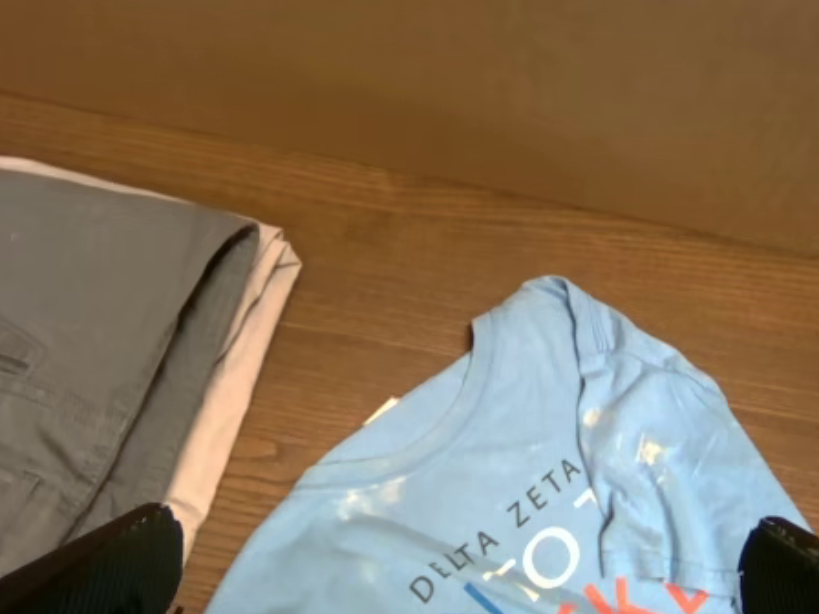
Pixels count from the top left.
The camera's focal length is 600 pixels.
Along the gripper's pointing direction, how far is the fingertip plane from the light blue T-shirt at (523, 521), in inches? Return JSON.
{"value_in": 9.1}
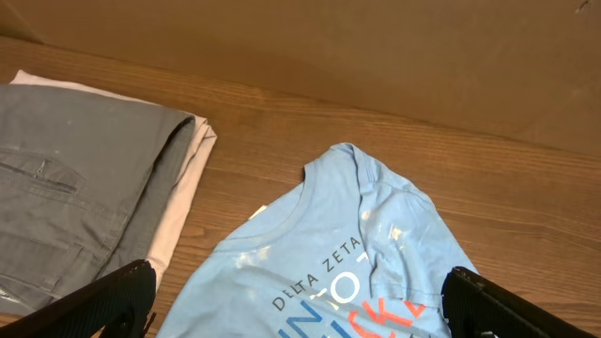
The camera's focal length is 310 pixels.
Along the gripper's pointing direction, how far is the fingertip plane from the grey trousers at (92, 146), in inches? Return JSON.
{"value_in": 10.4}
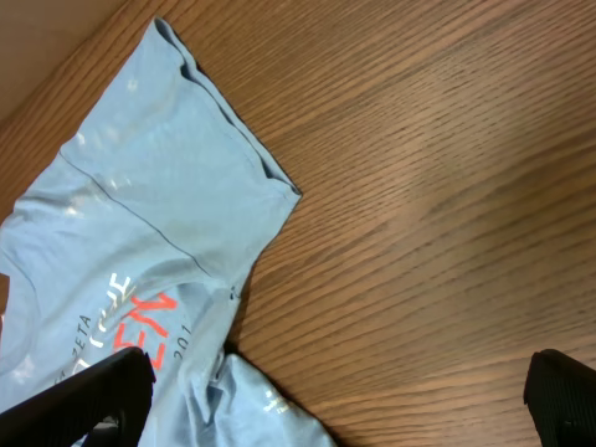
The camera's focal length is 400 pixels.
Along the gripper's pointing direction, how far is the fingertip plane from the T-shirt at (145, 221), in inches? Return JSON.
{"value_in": 10.3}
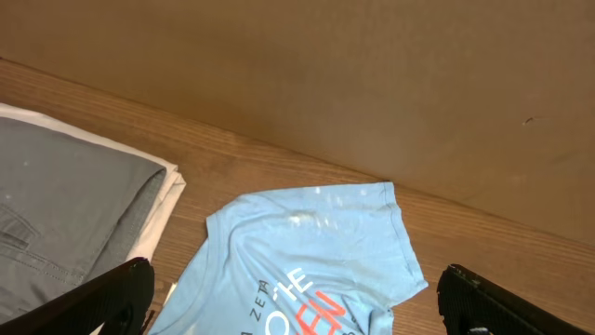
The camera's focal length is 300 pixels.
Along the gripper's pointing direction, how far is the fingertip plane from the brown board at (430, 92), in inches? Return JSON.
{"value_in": 10.9}
